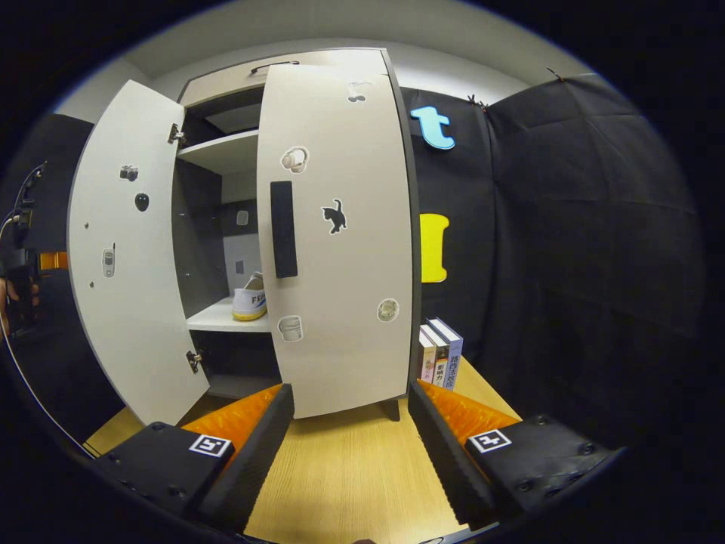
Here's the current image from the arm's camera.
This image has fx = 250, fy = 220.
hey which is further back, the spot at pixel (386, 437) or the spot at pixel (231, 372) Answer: the spot at pixel (231, 372)
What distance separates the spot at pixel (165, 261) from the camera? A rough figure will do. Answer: about 15in
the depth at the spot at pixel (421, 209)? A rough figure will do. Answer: about 37in
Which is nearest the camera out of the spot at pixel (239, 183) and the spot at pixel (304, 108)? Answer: the spot at pixel (304, 108)
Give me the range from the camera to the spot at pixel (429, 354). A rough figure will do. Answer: about 23in
